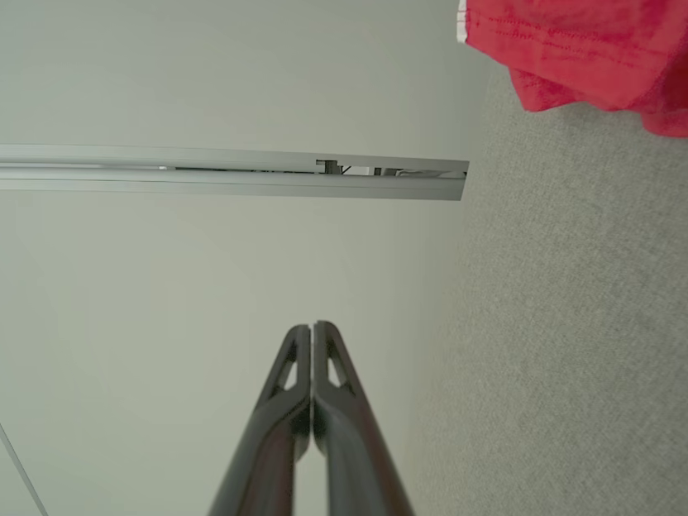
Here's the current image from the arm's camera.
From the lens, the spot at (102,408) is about 32.6 inches away.
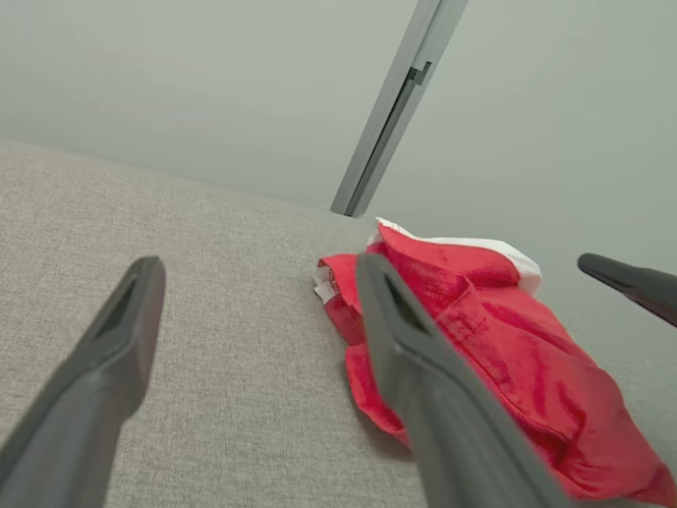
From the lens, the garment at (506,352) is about 10.5 inches away.
